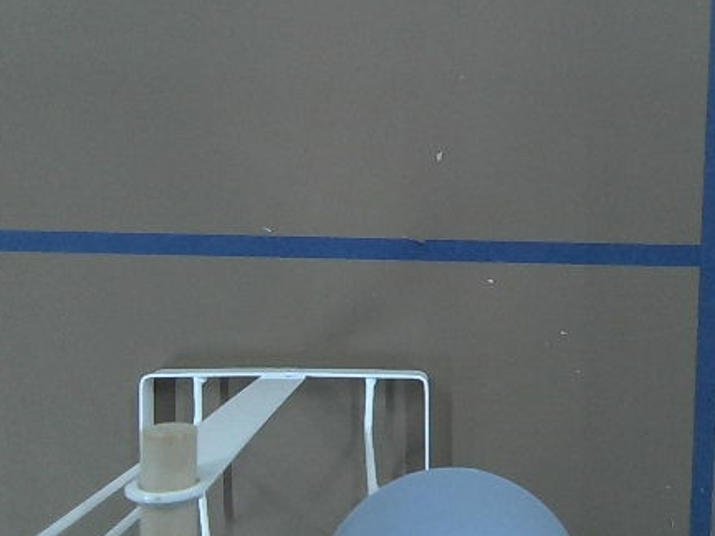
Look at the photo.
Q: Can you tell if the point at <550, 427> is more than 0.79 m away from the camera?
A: no
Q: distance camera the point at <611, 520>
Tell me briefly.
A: Roughly 0.351 m.
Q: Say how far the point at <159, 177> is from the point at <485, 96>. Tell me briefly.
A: Estimated: 0.157 m.
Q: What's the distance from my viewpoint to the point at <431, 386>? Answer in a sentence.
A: The depth is 0.358 m.
